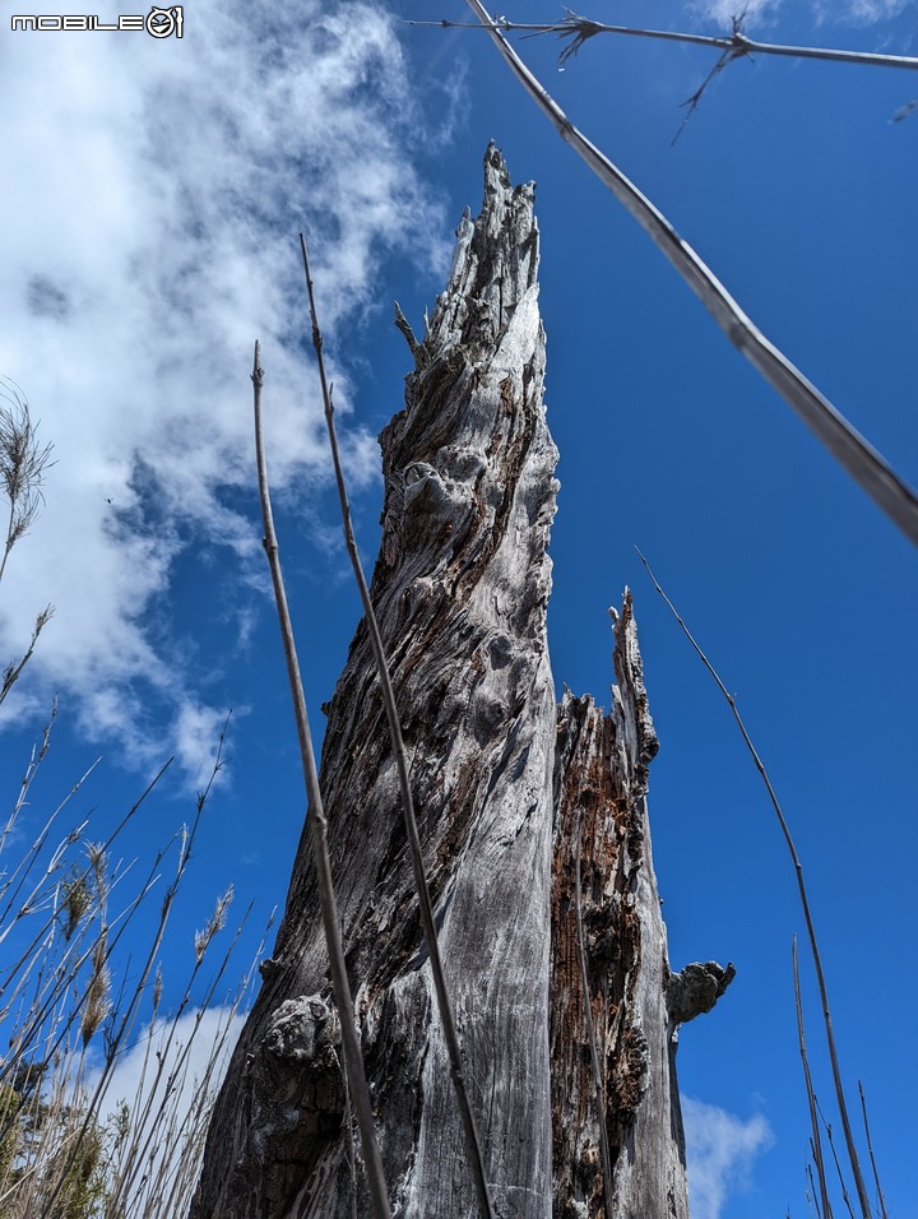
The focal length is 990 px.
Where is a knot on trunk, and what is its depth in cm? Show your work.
Pixel: (302, 1065)
Opposite edges: (300, 996), (309, 1127)
Span in pixels = √((309 - 300)² + (1127 - 996)²) = 131 px
Real span ≈ 22.0 cm
Distance from the camera = focal length · real span / span in pixels = 990 · 22.0 / 131 = 166.3 cm
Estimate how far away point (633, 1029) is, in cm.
209.7
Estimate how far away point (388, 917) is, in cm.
192.7
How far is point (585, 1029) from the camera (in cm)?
202.5
